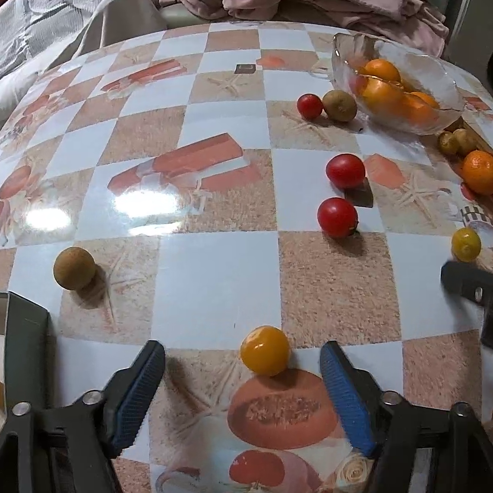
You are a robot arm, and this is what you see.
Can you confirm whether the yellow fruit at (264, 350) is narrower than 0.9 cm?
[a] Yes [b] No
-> b
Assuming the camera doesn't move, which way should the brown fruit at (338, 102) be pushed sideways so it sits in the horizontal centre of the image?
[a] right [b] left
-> b
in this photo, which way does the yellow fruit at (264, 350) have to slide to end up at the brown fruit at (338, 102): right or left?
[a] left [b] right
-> b
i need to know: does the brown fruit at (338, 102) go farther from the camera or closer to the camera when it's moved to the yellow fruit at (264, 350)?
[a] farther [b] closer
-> b
